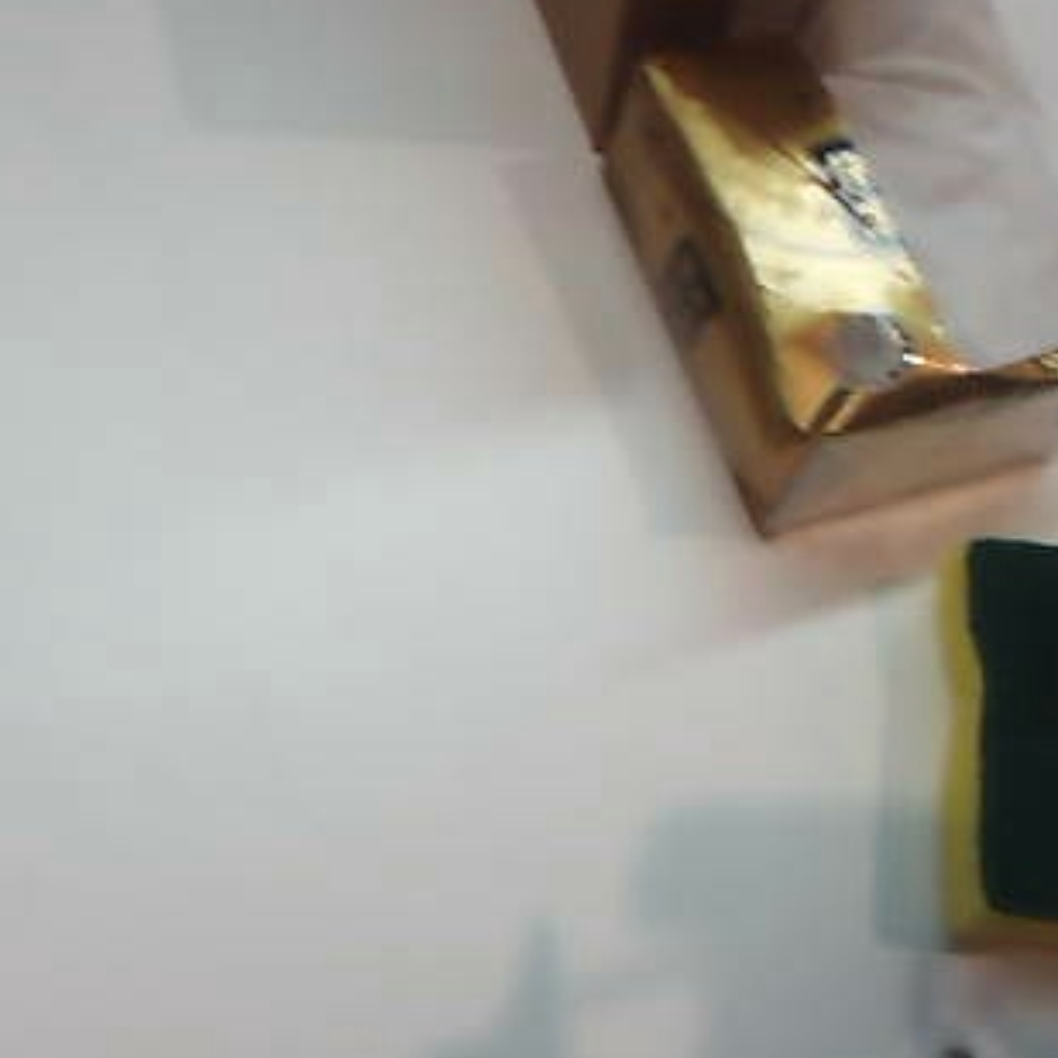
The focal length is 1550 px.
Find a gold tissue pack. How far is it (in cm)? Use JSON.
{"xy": [846, 400], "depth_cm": 40.9}
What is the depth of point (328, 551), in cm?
43.7
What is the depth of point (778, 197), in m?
0.431
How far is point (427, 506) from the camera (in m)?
0.446
